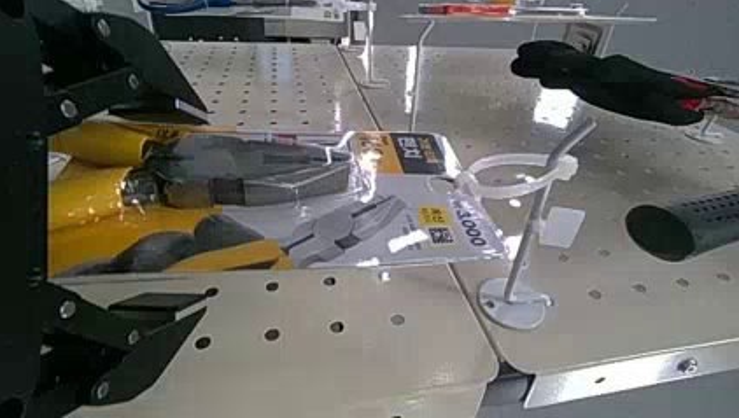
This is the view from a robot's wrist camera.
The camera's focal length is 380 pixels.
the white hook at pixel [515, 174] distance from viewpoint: 0.303 metres
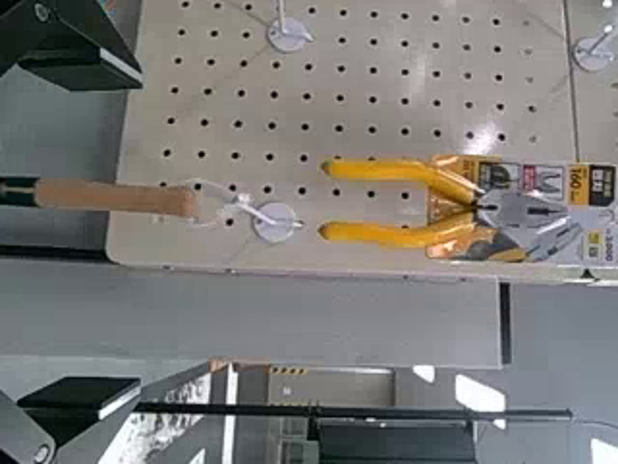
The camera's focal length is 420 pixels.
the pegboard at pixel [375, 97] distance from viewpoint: 0.368 metres
